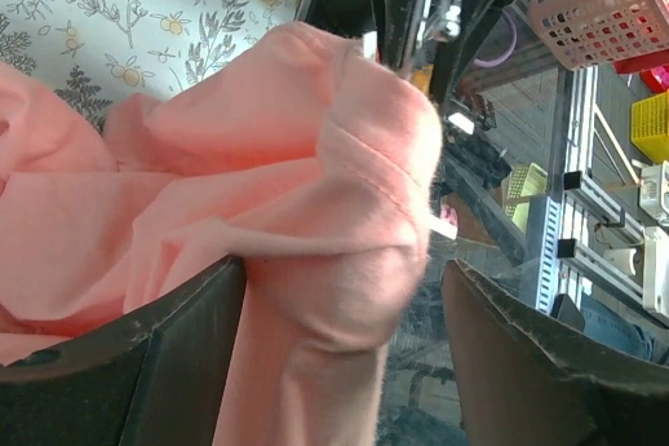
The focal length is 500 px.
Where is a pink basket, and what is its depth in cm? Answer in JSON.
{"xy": [597, 13], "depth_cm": 69.1}
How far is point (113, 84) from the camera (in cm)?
36.3
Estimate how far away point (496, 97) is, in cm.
69.9
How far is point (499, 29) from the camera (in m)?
0.656
